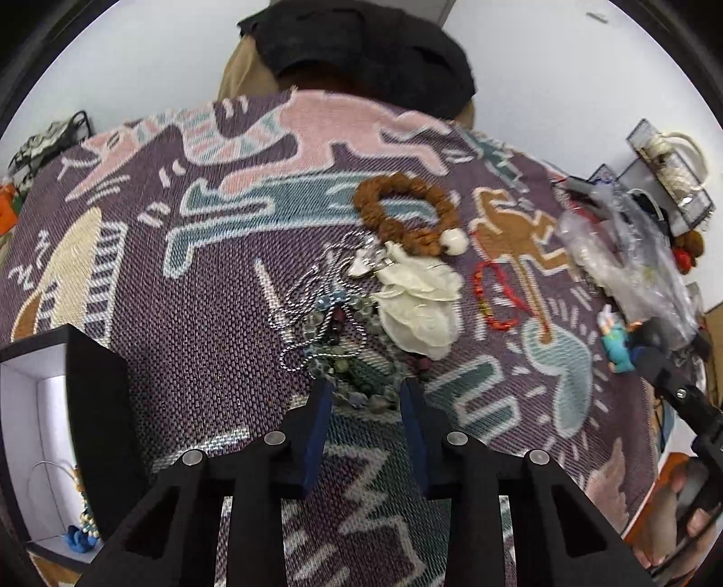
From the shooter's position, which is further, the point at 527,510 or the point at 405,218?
the point at 405,218

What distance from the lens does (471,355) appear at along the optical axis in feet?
0.600

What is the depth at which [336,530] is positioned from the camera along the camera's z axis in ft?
0.382

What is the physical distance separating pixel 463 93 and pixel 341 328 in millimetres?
559

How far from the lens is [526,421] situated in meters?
0.172

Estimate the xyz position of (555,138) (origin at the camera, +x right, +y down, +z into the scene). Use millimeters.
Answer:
(645, -591, 628)

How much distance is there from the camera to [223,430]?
124 mm

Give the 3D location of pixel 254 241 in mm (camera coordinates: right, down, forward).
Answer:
(-74, -50, 175)

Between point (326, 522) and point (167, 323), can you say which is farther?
point (167, 323)

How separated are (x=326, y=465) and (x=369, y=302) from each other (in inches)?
3.85

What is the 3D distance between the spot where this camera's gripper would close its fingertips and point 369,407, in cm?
2.6

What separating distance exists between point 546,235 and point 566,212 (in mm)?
43

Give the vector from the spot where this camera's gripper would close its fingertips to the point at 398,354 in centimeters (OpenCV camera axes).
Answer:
(2.1, -1.1, 3.5)

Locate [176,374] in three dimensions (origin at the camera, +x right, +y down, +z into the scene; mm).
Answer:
(-105, 34, 128)

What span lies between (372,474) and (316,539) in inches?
1.97

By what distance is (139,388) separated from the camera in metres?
0.117

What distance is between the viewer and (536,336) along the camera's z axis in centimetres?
20.8

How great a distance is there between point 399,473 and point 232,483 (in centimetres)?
10.5

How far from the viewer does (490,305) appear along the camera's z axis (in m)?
0.206

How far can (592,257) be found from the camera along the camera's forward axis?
0.809ft

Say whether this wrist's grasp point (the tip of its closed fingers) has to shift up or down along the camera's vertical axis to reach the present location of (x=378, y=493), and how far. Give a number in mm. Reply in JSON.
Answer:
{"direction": "down", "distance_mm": 64}

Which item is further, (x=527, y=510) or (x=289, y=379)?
(x=289, y=379)

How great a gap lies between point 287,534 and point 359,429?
0.074 m

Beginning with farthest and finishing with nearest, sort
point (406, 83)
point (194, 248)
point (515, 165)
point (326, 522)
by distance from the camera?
point (406, 83), point (515, 165), point (194, 248), point (326, 522)

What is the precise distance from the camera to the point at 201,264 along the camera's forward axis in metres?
0.158

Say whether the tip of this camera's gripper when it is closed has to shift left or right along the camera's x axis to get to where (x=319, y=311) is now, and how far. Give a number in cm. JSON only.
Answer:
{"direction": "left", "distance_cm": 2.5}

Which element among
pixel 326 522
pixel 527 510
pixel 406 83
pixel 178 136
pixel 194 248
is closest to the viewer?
pixel 527 510
